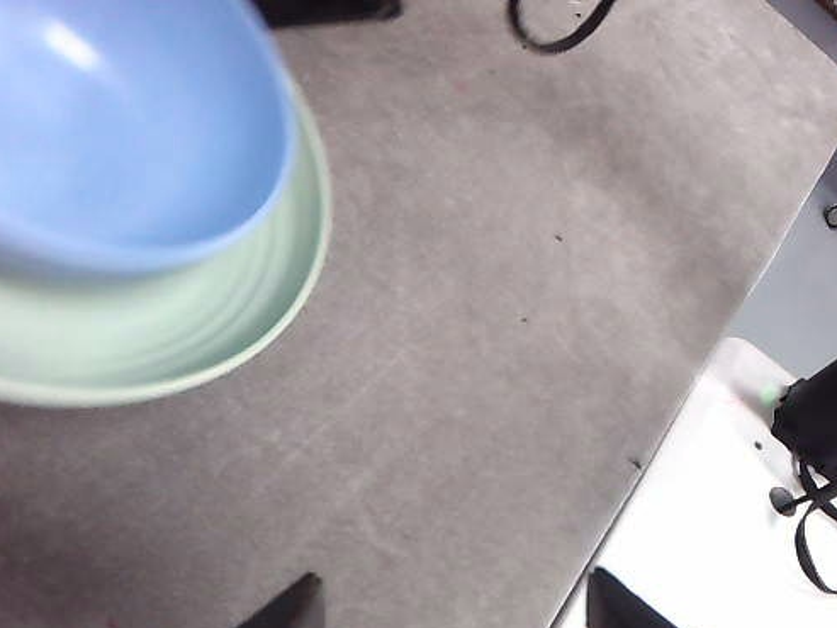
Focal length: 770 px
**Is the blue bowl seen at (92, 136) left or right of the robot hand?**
The answer is left.

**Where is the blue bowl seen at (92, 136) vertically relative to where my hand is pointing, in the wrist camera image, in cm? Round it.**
That's 6 centimeters up, gripper frame.

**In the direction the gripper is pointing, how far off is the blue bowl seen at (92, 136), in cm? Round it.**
About 22 centimeters.

